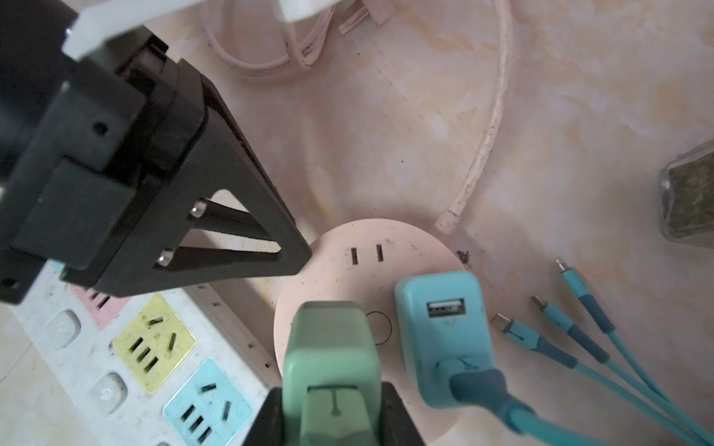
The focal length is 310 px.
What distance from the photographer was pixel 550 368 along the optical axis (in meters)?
0.172

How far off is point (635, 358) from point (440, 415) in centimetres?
9.8

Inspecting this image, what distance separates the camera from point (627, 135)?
196 mm

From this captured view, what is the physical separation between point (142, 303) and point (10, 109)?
0.107 meters

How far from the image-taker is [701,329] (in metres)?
0.175

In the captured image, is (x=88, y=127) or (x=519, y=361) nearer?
(x=88, y=127)

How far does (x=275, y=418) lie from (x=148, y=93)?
8.5cm

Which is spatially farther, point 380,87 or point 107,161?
point 380,87

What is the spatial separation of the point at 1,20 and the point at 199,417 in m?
0.153

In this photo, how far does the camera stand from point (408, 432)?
0.242 feet

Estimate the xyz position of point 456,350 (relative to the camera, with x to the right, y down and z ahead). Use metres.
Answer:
(0.032, 0.039, 0.105)

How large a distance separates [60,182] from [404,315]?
0.105 meters

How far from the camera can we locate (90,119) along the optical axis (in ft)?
0.203

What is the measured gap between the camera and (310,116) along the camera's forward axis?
20.4 centimetres

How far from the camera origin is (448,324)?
0.352 feet

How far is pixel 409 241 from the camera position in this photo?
157 millimetres

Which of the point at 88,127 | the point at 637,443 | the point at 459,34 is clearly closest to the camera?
the point at 88,127

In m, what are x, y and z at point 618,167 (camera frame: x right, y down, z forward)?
(0.148, -0.030, 0.192)

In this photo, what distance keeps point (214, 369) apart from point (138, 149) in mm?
108

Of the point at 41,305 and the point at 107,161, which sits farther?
the point at 41,305

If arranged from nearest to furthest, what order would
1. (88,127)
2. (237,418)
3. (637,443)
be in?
(88,127)
(237,418)
(637,443)

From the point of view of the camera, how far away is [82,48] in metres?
0.073

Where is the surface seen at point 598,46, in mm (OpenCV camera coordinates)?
(148, -102, 208)
